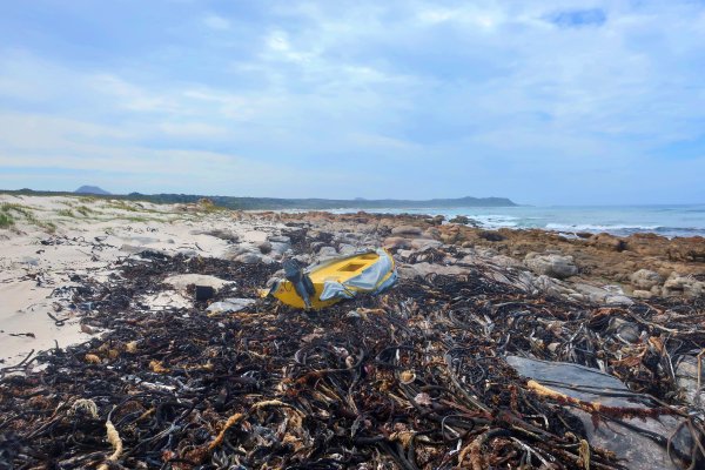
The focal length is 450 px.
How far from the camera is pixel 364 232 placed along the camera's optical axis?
816 inches

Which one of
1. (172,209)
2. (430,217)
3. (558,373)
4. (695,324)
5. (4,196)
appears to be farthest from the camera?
(430,217)

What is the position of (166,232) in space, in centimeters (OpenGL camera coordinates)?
(-618, 10, -1501)

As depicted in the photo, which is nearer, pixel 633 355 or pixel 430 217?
pixel 633 355

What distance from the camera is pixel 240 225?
20.3m

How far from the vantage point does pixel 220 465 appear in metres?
2.85

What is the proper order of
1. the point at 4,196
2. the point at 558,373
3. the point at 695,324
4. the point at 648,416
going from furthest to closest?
the point at 4,196 > the point at 695,324 > the point at 558,373 > the point at 648,416

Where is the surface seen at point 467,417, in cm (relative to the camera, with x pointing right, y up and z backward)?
(78, -125, -310)

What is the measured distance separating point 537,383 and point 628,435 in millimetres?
760

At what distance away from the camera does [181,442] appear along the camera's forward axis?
309cm

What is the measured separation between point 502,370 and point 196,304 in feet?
15.0

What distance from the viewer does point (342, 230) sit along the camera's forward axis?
20531mm

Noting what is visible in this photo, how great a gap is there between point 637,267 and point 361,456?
41.1ft

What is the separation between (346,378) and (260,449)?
1062 mm

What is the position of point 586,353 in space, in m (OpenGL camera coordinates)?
(2.42, -1.22, -4.68)

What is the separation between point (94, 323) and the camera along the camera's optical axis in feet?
18.9

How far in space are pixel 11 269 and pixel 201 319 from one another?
4.43 metres

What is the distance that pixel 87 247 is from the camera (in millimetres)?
10766

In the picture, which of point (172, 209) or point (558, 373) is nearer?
point (558, 373)

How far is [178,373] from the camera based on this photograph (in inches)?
161

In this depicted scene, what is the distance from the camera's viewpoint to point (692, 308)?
23.4 ft

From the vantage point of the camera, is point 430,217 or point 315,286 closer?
point 315,286

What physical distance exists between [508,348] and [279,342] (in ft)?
8.04
